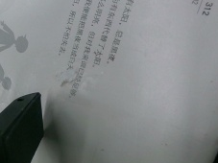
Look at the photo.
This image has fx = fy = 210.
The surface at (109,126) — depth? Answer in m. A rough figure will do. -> ~0.09 m
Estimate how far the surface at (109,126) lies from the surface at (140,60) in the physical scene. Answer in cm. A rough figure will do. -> ~3 cm
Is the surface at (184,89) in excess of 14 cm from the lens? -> Nope
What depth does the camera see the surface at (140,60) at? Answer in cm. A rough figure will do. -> ~9 cm
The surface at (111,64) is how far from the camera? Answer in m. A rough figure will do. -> ~0.10 m
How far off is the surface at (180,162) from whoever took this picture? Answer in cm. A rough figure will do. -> ~8 cm
